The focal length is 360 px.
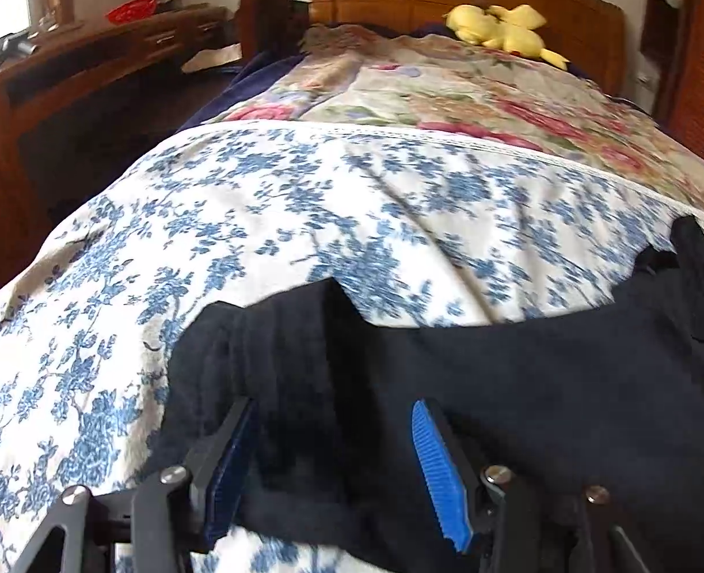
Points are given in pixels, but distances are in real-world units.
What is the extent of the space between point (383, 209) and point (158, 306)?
0.576 feet

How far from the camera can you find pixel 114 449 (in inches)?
5.25

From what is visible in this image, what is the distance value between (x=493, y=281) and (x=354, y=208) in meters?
0.119

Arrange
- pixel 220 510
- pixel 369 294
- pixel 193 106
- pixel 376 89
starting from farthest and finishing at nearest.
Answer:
pixel 193 106, pixel 376 89, pixel 369 294, pixel 220 510

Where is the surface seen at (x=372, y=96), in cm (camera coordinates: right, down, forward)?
(3.9, -33.9, 56.5)

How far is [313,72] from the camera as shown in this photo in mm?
702

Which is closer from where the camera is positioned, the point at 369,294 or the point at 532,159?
the point at 369,294

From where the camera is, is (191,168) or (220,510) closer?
(220,510)

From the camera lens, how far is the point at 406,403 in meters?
0.135

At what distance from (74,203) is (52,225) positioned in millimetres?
98

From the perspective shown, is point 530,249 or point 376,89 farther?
point 376,89

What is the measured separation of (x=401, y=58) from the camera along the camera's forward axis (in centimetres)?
90.0

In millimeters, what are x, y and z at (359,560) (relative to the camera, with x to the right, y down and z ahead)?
(4, 107, 109)

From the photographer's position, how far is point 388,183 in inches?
12.16

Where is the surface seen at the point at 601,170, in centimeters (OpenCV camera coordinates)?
(37.8, -18.2, 41.7)

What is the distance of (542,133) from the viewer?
0.528 meters

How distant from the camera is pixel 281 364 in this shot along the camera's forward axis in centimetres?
12.7

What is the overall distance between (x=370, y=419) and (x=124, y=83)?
120.4 centimetres

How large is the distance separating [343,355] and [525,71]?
128.2 centimetres

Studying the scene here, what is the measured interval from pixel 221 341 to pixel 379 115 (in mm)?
449

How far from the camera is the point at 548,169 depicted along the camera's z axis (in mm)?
387

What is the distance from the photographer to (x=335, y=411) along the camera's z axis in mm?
122

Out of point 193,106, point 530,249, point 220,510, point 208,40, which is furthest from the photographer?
point 208,40
